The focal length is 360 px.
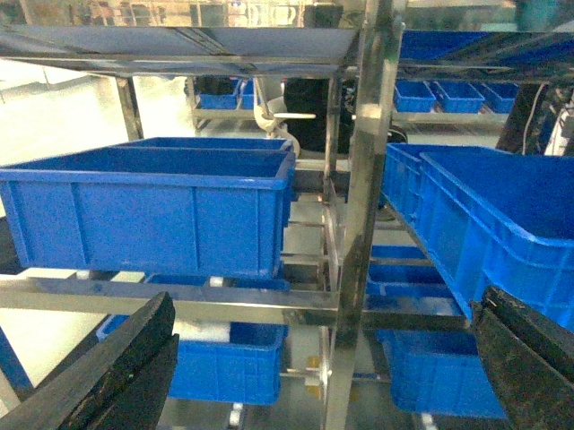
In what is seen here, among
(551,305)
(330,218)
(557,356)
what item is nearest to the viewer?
(557,356)

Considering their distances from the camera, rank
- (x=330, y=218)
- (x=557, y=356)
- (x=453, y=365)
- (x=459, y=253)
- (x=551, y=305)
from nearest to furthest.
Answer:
(x=557, y=356) → (x=551, y=305) → (x=459, y=253) → (x=453, y=365) → (x=330, y=218)

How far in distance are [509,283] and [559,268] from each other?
0.05m

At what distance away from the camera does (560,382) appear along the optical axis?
70 millimetres

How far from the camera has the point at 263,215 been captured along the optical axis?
0.56 meters

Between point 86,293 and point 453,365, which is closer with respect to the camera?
point 86,293

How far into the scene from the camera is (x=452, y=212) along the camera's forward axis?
22.90 inches

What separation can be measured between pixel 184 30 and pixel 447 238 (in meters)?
0.50

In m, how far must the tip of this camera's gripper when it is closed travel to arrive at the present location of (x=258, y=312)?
0.48

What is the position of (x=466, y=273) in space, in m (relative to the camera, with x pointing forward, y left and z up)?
(0.518, -0.246, -0.070)

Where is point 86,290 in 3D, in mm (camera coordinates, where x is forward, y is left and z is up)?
(583, 336, -106)

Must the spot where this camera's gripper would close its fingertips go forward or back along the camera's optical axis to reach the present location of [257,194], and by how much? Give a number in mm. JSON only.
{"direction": "forward", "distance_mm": 449}

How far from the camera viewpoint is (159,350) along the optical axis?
0.296ft

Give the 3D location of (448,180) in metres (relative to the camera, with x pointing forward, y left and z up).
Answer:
(0.601, -0.256, 0.075)

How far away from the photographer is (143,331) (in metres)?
0.08

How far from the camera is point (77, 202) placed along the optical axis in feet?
1.88

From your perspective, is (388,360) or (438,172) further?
(388,360)

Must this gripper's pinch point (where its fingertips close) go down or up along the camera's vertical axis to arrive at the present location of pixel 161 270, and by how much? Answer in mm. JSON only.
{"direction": "down", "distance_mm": 53}

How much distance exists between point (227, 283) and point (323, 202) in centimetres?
60.0

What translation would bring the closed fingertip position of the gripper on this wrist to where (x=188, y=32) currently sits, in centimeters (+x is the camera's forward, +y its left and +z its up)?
(35.1, 14.2, 26.5)

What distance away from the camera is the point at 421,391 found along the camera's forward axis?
2.715 ft

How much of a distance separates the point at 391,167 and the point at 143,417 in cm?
104.7

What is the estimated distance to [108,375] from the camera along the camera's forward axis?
0.07m

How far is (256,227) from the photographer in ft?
1.86

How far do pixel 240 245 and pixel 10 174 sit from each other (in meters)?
0.37

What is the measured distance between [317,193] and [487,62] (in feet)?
2.13

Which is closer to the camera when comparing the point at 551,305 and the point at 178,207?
the point at 551,305
